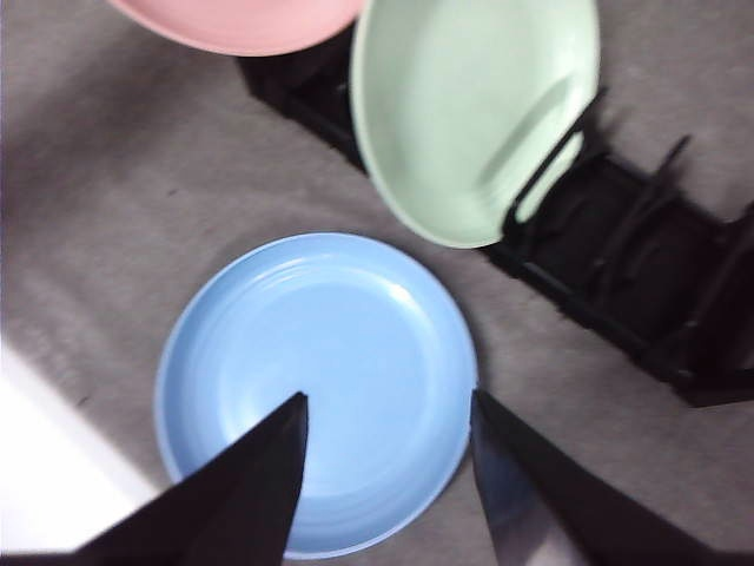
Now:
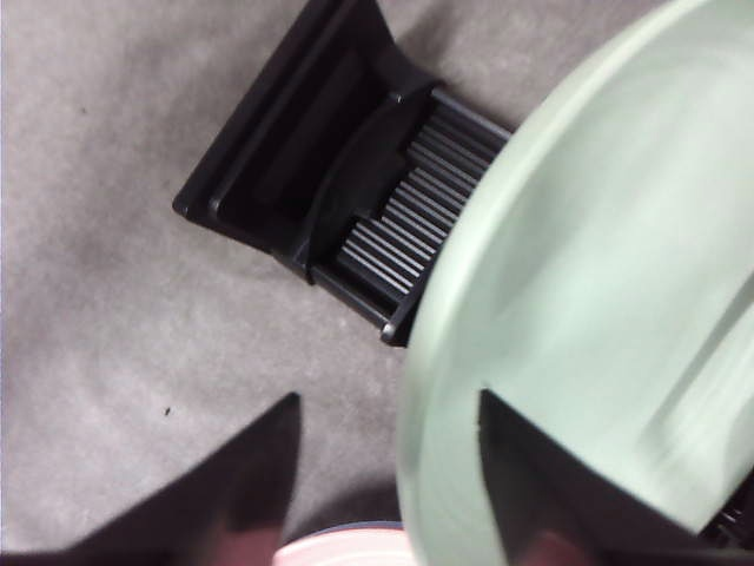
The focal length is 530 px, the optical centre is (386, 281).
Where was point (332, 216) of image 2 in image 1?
[303, 68]
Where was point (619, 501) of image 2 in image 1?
on the gripper
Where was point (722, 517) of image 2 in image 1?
[516, 228]
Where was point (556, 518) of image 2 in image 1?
on the gripper
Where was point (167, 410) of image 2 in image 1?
[171, 192]
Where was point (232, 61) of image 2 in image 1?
out of view
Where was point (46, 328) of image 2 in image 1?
[83, 138]
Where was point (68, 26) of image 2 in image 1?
out of view
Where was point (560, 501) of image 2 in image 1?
on the gripper
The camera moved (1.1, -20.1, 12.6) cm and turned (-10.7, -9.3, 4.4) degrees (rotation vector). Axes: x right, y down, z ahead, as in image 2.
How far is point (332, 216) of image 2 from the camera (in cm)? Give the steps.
In image 1: (303, 68)
Lens distortion: small
Without the rotation = (303, 68) rotated by (10.7, 9.3, -4.4) degrees = (365, -49)
Shift in y = -49 - 216 = -265 px
Pixels from centre = -49 - 281 = -330 px
Depth = (focal length · move down - pixels from centre · move ahead) / shift = (530 · (-20.1) - (-330) · 12.6) / (-265) = (-10653 - (-4158)) / (-265) = -6495 / (-265) = 24.5 cm
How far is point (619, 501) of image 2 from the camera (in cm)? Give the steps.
In image 1: it moves with the camera, so can't triangulate
Depth by eye ≈ 7.5 cm
